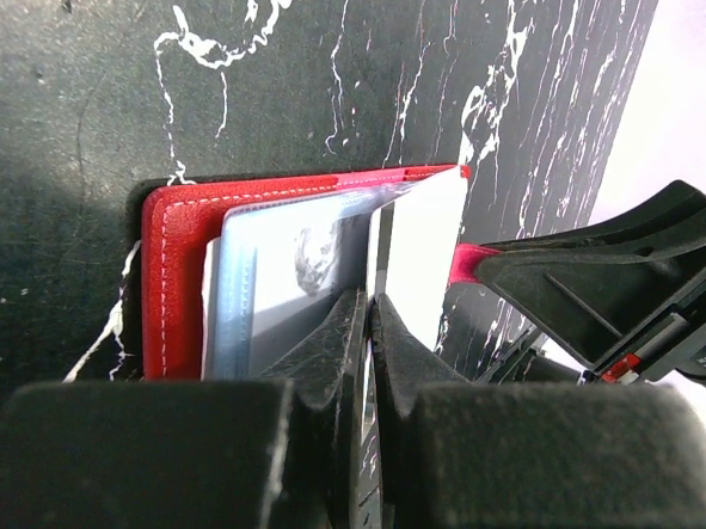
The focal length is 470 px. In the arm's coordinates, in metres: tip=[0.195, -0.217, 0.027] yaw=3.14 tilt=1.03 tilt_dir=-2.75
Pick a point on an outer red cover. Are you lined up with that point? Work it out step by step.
Outer red cover: pixel (182, 213)
Spot straight below the gripper: (329, 289)
Offset right in the image: about -0.048 m
Offset up in the image: about 0.049 m
Image right, in the arm's axes = (cos(yaw), sin(yaw)) = (cos(3.14), sin(3.14)) = (-1.000, 0.002)
Image up, in the arm's axes = (-sin(yaw), cos(yaw)) = (-0.002, -1.000)
Move = offset right * image right + offset up * image up = -0.048 * (-1.000, 0.002) + 0.049 * (-0.002, -1.000) = (0.048, -0.049) m
Target = tip + move = (0.195, -0.217) + (0.048, -0.049) = (0.243, -0.266) m
Distance to move = sqrt(0.048^2 + (-0.049)^2) = 0.069 m
Lined up (within 0.02 m)? 0.069 >= 0.02, so no
